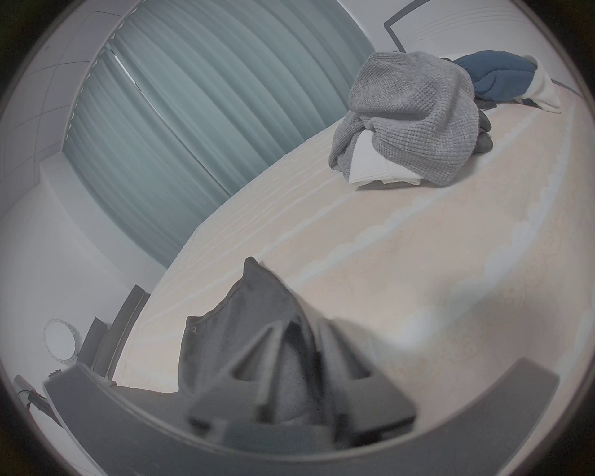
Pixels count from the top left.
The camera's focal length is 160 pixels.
How far back from the lens is point <226, 354> (centimeters)?
Answer: 11 centimetres
Now find how far point <397, 143> is from point <165, 210>. In centimeters, please.
Answer: 196 centimetres
Of the two, point <165, 210> and point <421, 211>, which one is farther back?
Answer: point <165, 210>
Camera-to-point <171, 152> range (centimeters)?
Answer: 106 centimetres
